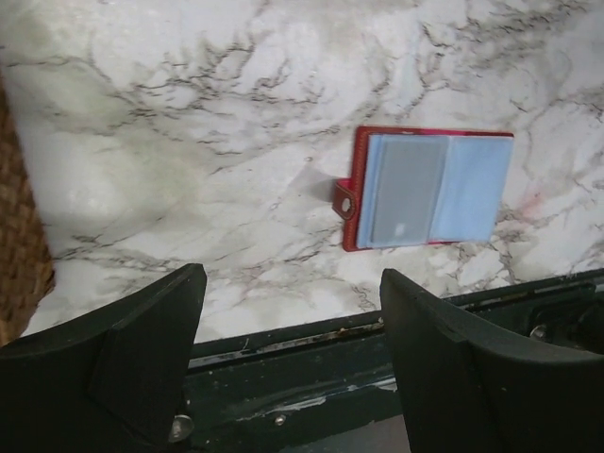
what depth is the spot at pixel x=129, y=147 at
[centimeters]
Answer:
23.2
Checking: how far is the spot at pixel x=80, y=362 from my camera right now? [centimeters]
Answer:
6.9
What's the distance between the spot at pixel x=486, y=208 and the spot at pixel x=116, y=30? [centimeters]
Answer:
31.4
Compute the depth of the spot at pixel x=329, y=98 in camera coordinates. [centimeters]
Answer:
26.5
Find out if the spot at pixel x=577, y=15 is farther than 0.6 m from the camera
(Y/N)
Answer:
N
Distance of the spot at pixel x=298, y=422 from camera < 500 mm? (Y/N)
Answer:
Y
